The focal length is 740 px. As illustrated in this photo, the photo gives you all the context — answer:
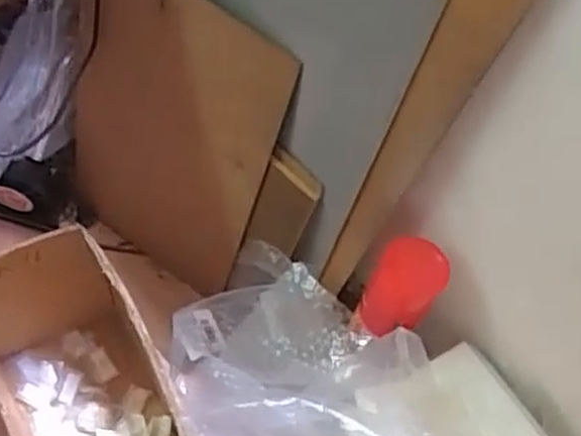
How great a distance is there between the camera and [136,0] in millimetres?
757

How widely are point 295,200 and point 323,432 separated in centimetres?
24.9

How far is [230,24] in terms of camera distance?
71.1cm

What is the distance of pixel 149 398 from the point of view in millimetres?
953

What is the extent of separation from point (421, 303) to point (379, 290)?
0.04 m

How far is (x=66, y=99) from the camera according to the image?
917 millimetres

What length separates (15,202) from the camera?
40.00 inches

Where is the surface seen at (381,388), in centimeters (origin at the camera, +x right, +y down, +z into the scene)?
(8.8, 16.7, 72.7)

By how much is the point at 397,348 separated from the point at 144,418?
15.79 inches

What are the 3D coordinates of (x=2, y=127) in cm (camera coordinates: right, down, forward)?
(-35.6, -11.0, 90.1)

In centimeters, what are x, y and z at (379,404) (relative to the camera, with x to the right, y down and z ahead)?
(8.5, 18.2, 72.0)

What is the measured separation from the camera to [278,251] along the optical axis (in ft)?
2.80

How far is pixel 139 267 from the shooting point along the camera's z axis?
1052 mm

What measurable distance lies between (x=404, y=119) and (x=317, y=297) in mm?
255

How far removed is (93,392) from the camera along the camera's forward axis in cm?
92.7

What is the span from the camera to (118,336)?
97.5 centimetres

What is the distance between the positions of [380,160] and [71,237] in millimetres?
332
